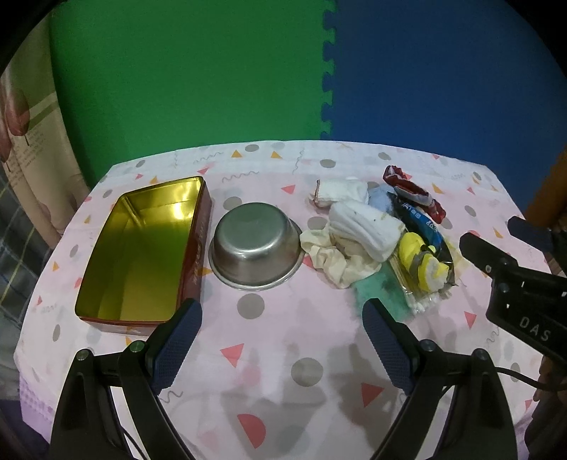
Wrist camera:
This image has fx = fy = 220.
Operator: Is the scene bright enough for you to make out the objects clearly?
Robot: Yes, the scene is brightly lit and the objects are easy to make out.
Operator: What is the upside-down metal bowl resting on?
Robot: It is resting on the patterned tablecloth.
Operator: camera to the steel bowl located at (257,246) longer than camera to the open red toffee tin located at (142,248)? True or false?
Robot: False
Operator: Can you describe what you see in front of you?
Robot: I see a table with a patterned cover holding an empty rectangular bin with a yellowish inside, an upturned metal bowl and a pile of cloth bundles and shiny packaging, with black gripper parts in the foreground and green and blue panels behind.
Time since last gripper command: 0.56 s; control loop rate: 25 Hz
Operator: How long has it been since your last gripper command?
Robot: It has been 0.56 s since my last gripper command.
